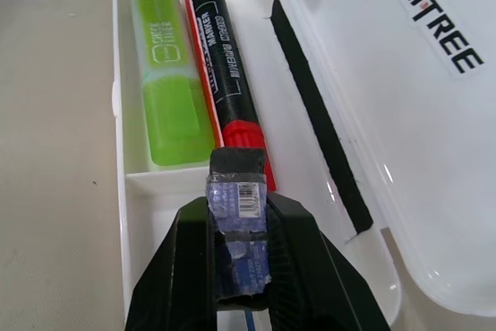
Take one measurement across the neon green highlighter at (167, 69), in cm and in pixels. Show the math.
True size ≈ 2.4 cm
Endpoints: (141, 73), (195, 66)
Size in the image = √((195 - 141)² + (73 - 66)²) = 54 px
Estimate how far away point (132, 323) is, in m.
0.061
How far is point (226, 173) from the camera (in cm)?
9.6
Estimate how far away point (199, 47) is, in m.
0.164
